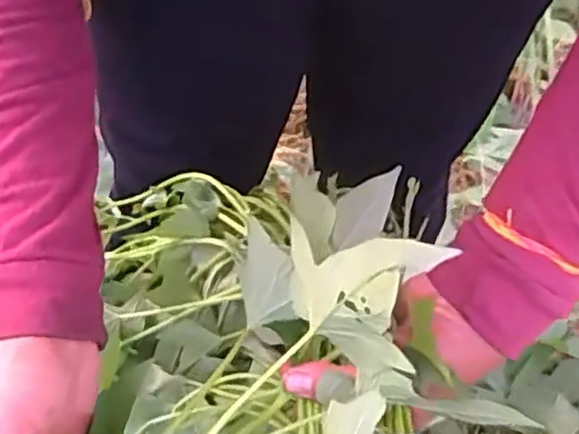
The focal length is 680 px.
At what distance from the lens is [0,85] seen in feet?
1.065

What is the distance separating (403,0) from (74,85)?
0.291m

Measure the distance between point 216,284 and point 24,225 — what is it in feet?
0.629

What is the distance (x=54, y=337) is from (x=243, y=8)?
302 mm

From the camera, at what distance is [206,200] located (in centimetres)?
51.4

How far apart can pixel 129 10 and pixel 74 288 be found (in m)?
0.243

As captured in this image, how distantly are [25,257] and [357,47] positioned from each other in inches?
13.88

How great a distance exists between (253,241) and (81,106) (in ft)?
0.400

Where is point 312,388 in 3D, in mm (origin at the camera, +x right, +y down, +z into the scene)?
(11, 99, 394)

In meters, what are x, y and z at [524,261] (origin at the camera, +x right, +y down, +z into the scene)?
(0.122, 0.025, 0.389)

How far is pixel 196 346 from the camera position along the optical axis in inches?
18.85

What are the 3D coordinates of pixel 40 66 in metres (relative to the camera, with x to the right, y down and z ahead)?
(-0.128, -0.077, 0.340)

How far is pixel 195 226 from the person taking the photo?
50.6 centimetres

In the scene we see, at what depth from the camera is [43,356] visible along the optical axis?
29.3 cm

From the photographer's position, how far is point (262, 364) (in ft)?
1.506

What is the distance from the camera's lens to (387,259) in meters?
0.325

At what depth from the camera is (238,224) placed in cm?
49.5

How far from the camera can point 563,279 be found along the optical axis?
0.397m
